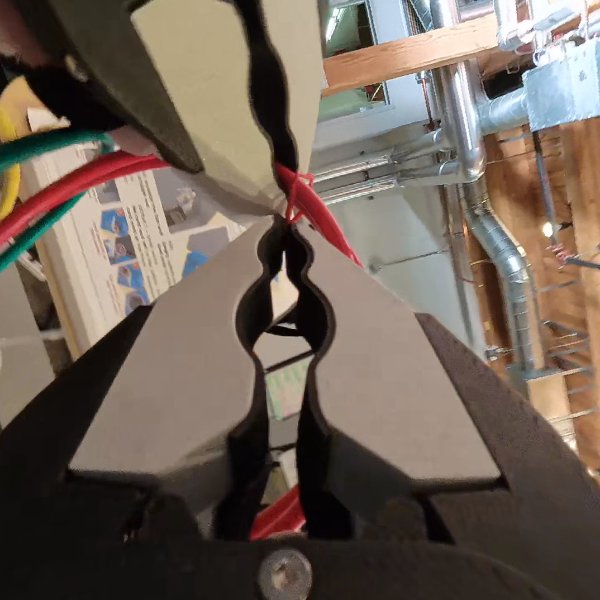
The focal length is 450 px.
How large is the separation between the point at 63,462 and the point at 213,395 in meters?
0.024

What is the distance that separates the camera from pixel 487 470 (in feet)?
0.224

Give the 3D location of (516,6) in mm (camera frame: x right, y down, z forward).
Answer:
(1277, -1746, 2601)

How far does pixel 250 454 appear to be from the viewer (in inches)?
2.98

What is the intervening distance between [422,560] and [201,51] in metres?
0.106

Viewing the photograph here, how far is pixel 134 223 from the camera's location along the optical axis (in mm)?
461

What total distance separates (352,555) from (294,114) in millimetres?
121

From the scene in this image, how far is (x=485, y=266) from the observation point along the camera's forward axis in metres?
4.358

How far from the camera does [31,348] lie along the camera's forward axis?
60.9cm

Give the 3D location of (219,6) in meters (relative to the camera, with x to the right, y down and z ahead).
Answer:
(-0.019, -0.069, 0.099)

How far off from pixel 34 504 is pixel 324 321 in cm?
5.9

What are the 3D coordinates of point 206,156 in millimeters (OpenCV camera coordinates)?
(-25, -38, 114)

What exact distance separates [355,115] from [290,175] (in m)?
4.120

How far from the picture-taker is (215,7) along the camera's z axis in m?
0.099

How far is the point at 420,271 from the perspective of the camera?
16.164ft

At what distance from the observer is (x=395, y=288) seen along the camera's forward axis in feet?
16.211

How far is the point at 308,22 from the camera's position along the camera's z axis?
127 millimetres
